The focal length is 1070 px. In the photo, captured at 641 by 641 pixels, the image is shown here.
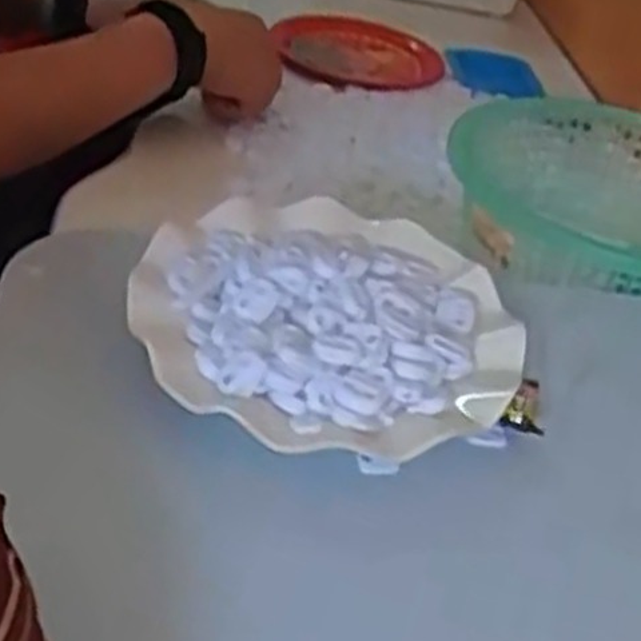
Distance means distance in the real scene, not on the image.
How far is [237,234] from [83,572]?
0.189 meters

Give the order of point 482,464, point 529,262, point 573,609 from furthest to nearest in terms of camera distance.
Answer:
point 529,262 > point 482,464 > point 573,609

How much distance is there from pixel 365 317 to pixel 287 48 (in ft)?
1.936

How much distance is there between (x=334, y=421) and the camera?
1.496ft

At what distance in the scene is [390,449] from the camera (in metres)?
0.448

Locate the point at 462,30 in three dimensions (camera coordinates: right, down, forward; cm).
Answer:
(17.3, -35.4, 130.9)

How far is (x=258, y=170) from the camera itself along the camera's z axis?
856mm

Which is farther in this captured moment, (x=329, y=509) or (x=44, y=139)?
(x=44, y=139)

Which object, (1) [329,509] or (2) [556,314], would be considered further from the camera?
(2) [556,314]

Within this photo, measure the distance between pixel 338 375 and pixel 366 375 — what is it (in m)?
0.013

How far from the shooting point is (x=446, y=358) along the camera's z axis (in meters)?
0.501

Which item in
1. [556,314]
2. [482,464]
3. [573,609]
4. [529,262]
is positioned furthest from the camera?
[529,262]

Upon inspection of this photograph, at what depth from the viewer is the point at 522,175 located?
0.870 metres

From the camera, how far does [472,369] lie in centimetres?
50.5

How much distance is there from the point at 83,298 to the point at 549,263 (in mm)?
288

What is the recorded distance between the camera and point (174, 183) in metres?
0.865

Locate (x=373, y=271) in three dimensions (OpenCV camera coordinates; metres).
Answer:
(0.027, -0.024, 0.540)

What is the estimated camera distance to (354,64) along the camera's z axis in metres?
1.059

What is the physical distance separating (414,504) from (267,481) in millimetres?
69

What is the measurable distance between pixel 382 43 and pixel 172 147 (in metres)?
0.346

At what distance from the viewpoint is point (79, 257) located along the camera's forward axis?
52.6 centimetres

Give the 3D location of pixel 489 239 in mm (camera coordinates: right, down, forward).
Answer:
(108, -52, 686)
